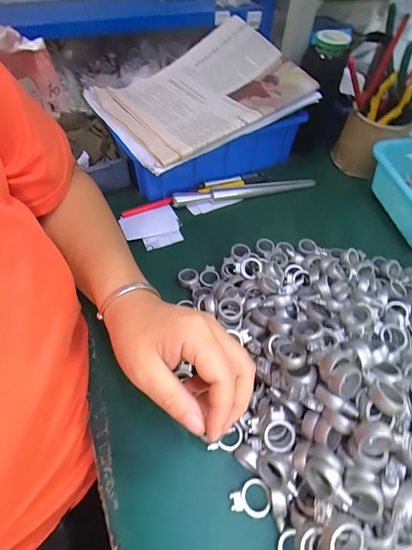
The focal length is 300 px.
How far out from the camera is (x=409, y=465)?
222 mm

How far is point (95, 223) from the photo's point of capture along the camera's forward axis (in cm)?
28.8

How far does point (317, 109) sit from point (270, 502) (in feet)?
1.722

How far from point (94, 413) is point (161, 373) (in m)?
0.137

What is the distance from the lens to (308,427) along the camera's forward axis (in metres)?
0.247

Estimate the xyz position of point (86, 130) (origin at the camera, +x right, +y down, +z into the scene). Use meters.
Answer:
(-0.193, -0.233, 0.480)

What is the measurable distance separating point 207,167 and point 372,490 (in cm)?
42.0

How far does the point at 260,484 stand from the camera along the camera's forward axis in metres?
0.254

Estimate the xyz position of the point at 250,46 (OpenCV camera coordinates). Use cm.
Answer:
(7.9, -39.9, 52.0)

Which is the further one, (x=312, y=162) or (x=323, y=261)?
(x=312, y=162)

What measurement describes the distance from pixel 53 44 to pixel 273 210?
84.15 inches

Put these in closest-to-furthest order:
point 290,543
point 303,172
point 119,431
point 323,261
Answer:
1. point 290,543
2. point 119,431
3. point 323,261
4. point 303,172

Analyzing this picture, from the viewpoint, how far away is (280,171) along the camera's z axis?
1.796ft

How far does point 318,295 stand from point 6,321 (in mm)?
283

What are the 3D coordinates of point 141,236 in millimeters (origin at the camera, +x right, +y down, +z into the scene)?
(-90, -55, 416)

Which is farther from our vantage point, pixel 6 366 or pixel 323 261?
pixel 323 261

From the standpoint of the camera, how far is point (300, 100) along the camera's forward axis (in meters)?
0.456

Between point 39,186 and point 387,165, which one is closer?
point 39,186

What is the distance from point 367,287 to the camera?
0.349 meters

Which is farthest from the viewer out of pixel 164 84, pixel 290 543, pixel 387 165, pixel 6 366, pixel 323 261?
pixel 164 84

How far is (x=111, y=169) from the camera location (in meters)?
0.442

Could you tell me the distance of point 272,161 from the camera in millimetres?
528

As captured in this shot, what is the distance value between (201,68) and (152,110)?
0.156 metres
